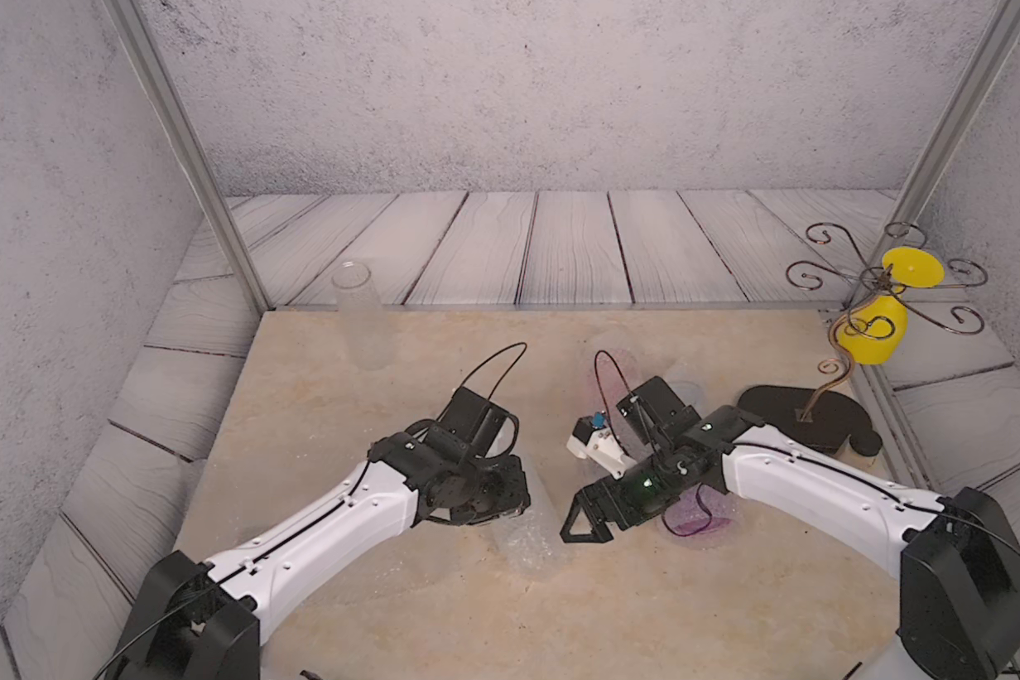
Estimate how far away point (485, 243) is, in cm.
116.3
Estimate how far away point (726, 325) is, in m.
1.211
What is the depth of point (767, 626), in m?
0.846
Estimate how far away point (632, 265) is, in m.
1.204
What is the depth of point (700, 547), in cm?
90.5
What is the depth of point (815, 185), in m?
1.072
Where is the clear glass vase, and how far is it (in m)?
(366, 324), 1.188 m
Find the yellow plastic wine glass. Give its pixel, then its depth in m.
(871, 335), 0.747 m
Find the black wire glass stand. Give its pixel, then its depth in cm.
(875, 299), 84.3 cm
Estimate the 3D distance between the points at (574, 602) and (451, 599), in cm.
17.1
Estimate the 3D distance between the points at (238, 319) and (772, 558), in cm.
101.3
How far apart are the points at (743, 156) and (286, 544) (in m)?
0.908
